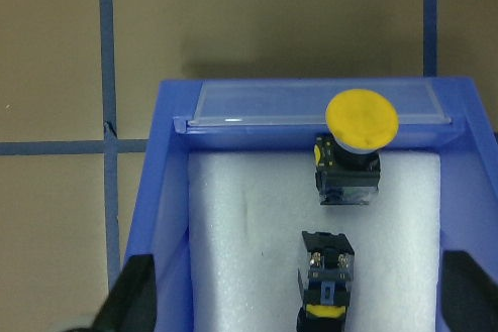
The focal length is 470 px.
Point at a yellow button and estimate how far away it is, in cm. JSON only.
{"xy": [362, 118], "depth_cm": 24.9}
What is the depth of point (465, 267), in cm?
13.2
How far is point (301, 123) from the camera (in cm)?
28.3
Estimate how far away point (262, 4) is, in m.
0.346
